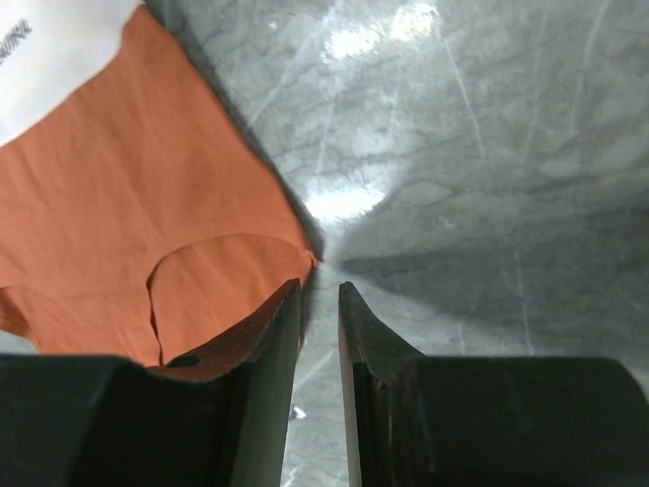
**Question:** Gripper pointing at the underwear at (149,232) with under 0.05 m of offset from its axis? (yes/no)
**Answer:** no

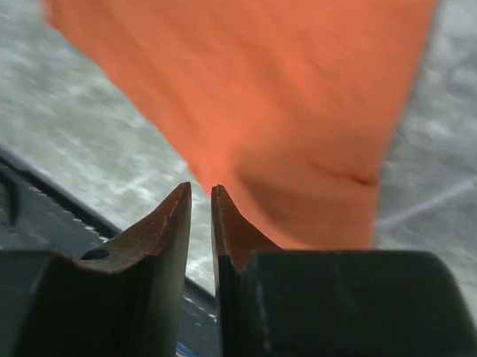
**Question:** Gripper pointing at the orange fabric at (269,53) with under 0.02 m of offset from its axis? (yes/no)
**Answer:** no

